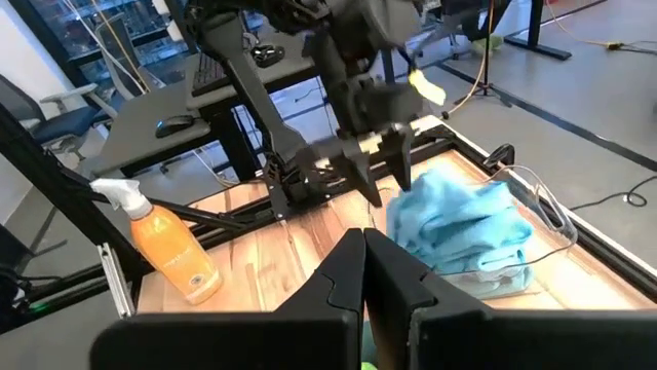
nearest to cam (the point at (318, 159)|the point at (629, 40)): the point at (318, 159)
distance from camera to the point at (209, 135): 1.0 meters
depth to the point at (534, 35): 3.0 meters
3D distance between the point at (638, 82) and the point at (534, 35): 1.1 meters
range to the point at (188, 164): 2.8 meters
